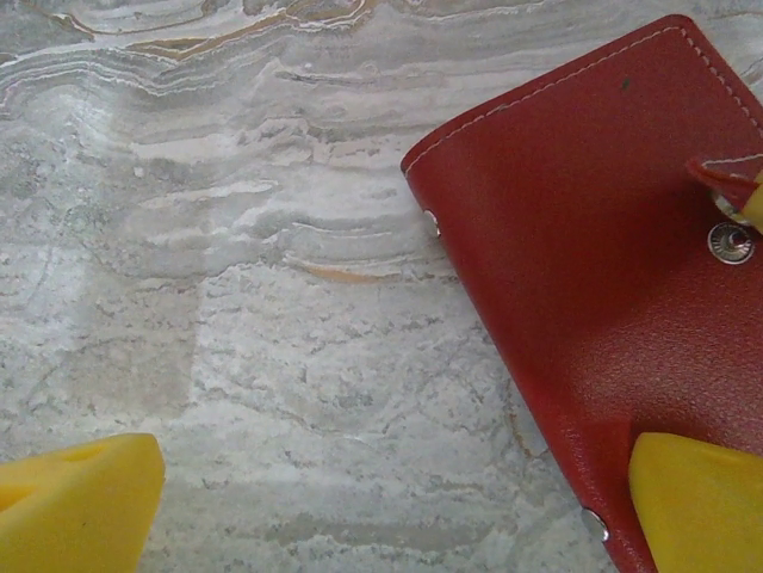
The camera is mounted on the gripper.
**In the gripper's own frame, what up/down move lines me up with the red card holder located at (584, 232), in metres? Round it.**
up 0.04 metres

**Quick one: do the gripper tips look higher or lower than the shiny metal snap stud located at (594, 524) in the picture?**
higher

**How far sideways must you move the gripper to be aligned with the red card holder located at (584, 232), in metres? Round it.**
right 0.04 metres

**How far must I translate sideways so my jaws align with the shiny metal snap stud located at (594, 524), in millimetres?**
right 41 millimetres

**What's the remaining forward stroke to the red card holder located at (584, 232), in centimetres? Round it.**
roughly 3 centimetres

